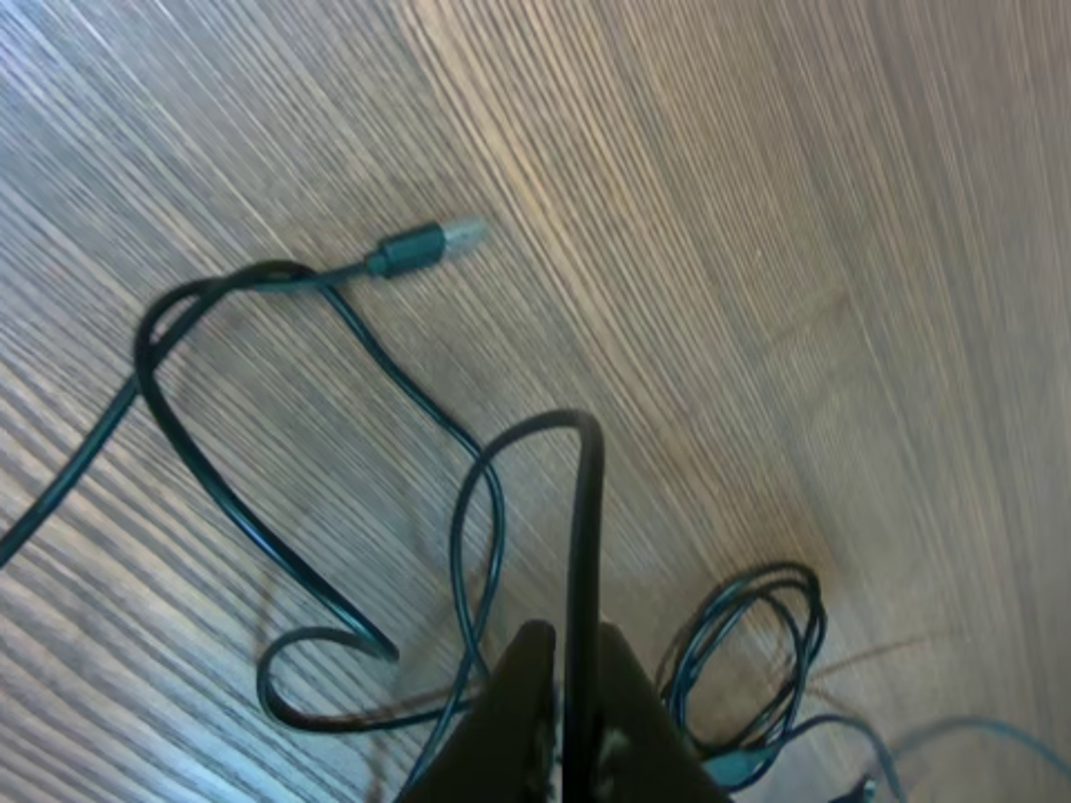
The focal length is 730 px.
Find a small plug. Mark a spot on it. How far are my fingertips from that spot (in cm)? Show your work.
Where the fingertips would meet: pixel (572, 660), depth ~ 9.5 cm
Small plug: pixel (407, 253), depth ~ 19.3 cm
Forward = object depth - fingertip depth = 19.3 - 9.5 = 9.8 cm
Right of the fingertips ~ -4.5 cm
Down from the fingertips ~ -7.4 cm
Total distance = sqrt(forward**2 + right**2 + down**2) = sqrt(9.8**2 + (-4.5)**2 + (-7.4)**2) = 13.1 cm
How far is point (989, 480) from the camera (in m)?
0.371
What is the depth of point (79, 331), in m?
0.172
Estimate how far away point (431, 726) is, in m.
0.262
